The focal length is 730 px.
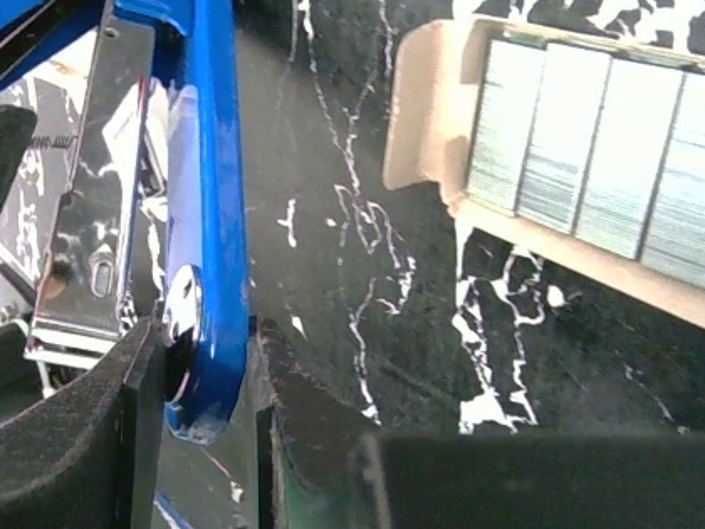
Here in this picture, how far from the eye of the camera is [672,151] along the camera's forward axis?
0.428ft

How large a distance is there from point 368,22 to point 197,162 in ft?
0.20

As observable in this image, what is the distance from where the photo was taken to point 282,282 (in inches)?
9.39

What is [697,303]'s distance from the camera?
0.13 metres

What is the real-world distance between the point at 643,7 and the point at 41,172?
0.34 m

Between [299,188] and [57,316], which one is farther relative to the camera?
[299,188]

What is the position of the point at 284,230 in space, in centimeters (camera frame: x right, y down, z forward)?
(-2.2, -1.1, 23.1)

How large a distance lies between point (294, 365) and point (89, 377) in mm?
31

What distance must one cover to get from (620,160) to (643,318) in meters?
0.03

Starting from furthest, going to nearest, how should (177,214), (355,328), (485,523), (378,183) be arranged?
(355,328) → (378,183) → (177,214) → (485,523)

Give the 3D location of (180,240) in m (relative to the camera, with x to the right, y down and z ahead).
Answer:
(-0.036, -0.005, 0.150)

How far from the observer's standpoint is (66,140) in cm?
35.0

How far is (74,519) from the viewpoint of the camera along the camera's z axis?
0.07m

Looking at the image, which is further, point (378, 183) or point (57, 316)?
point (378, 183)

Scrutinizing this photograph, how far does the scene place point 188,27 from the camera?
0.585ft

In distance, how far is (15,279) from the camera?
19.10 inches

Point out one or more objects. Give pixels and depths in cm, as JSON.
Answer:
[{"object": "open stapler", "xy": [208, 140], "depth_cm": 15.3}, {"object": "blue stapler", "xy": [205, 89], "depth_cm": 16.3}]

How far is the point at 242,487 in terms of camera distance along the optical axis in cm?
30.4
